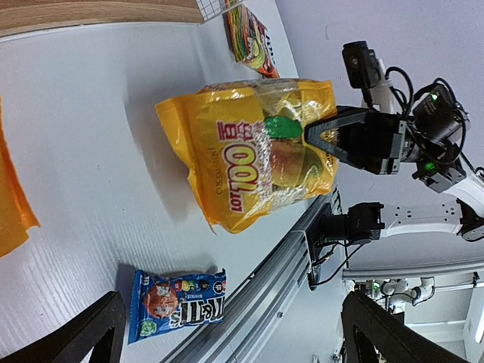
Swinging the camera left or right: which one points it more away from the blue packet seen at [167, 304]?
Right.
Rotate the picture 90 degrees anticlockwise: which edge, bottom or top, is the blue packet seen at [167, 304] now closer to?
Bottom.
